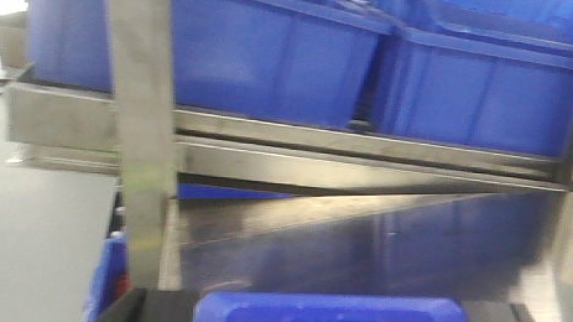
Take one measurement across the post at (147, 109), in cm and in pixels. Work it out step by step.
True span: about 6.0 cm
Endpoints: (116, 112), (172, 108)
Apparent span = sqrt((172 - 116)^2 + (112 - 108)^2) = 56 px
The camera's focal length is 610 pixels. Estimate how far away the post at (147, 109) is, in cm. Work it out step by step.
Distance = focal length * true span / apparent span = 610 * 6.0 / 56 = 65.4 cm
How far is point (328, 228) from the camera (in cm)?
71.7
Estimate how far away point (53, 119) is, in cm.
72.3
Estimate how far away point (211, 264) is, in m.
0.624
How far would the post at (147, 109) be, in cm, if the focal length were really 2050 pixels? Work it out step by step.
Distance = focal length * true span / apparent span = 2050 * 6.0 / 56 = 219.6 cm
